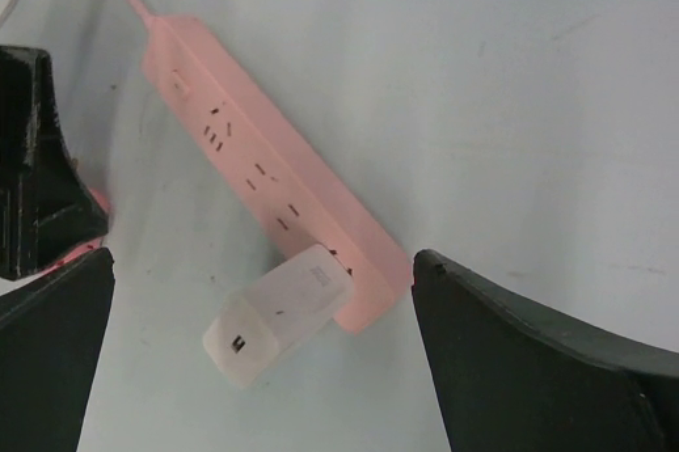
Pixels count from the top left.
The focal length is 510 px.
Within 4 centimetres, is the end effector aimed at the plug @ (278,312)? Reply YES or NO. -> NO.
Suppose you drive the end effector forward by 3 centimetres. Would you still come up short of the plug @ (278,312)? Reply YES or NO. -> NO.
